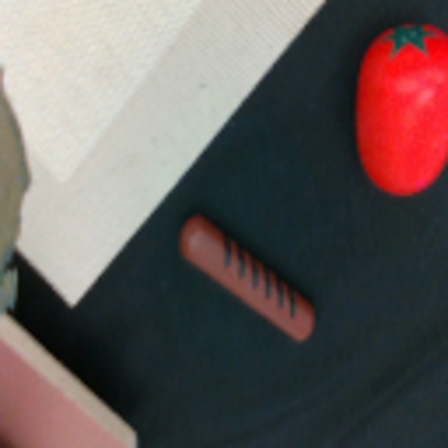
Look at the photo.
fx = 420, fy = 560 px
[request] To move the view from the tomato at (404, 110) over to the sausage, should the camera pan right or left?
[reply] left
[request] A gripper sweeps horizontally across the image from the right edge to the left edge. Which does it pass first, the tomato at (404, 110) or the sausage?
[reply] the tomato
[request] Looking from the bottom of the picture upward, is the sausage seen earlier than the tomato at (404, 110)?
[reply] yes
